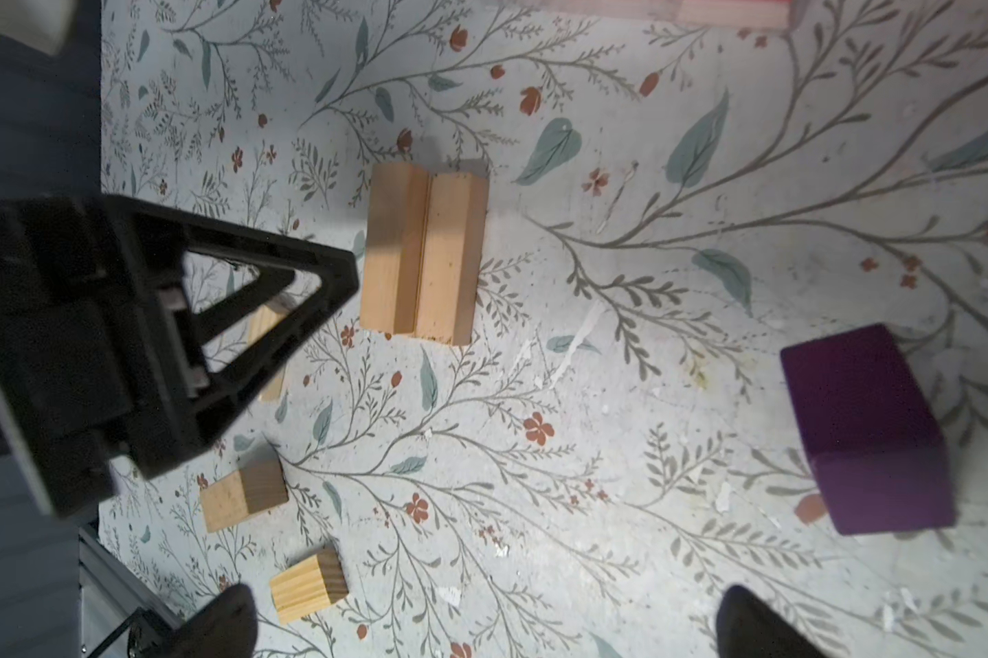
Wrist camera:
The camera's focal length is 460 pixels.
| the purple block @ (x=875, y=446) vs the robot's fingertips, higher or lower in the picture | higher |
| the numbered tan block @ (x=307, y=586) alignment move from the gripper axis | left by 10.9 cm, down by 16.5 cm |
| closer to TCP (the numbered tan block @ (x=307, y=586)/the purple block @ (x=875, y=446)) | purple block |
